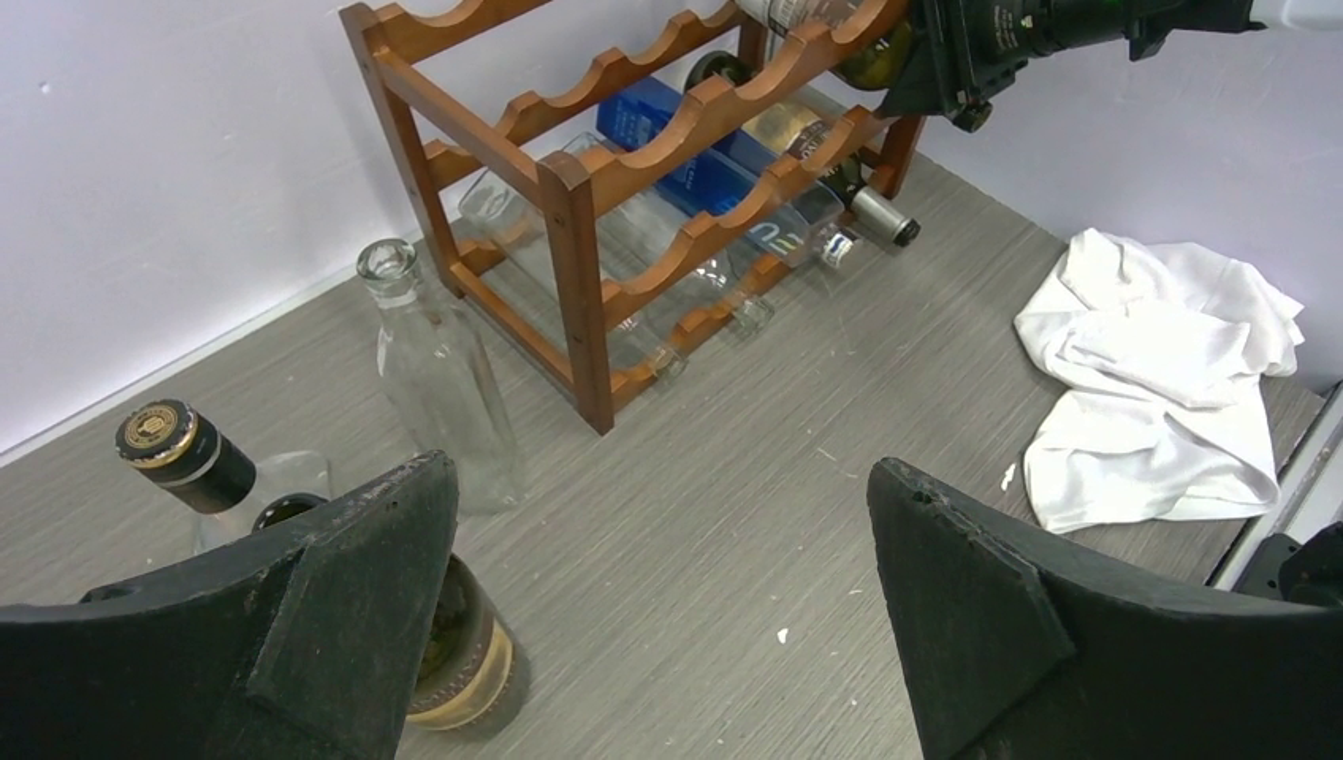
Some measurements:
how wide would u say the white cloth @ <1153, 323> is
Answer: 21.2 centimeters
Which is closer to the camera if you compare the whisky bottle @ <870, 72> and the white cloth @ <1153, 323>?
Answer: the whisky bottle
